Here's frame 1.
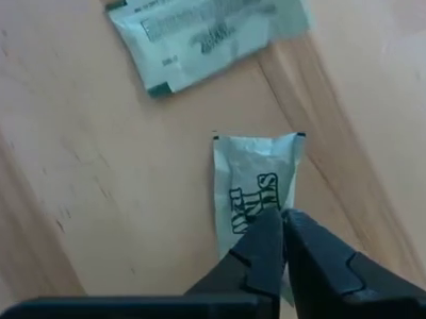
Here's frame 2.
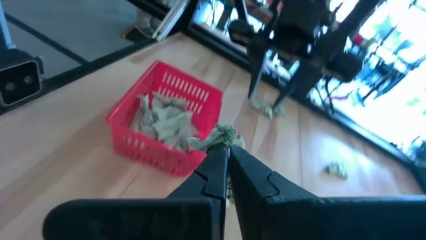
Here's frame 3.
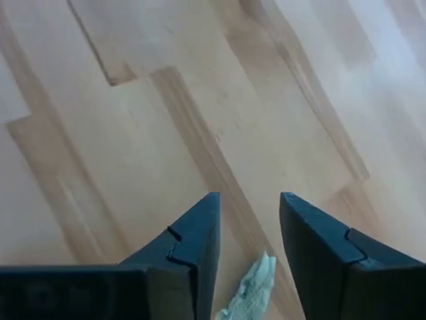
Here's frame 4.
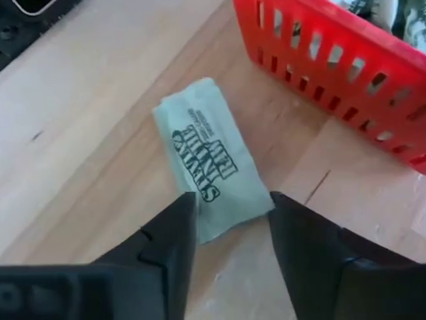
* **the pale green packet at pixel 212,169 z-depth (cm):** 11.3
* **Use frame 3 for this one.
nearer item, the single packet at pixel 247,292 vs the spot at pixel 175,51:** single packet at pixel 247,292
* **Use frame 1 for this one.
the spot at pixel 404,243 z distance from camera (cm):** 11.0
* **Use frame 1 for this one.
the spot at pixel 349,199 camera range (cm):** 11.2
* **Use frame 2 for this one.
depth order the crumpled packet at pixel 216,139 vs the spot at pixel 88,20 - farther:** spot at pixel 88,20
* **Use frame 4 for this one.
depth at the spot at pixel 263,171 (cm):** 11.6
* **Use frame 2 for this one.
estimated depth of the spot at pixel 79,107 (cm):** 27.2
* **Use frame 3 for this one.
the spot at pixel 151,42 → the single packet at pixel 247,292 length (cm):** 16.4
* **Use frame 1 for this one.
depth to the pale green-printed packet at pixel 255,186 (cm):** 11.0
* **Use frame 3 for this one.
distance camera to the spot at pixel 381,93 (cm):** 23.7
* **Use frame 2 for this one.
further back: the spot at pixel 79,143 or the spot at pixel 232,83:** spot at pixel 232,83
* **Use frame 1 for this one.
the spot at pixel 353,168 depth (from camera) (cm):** 11.2
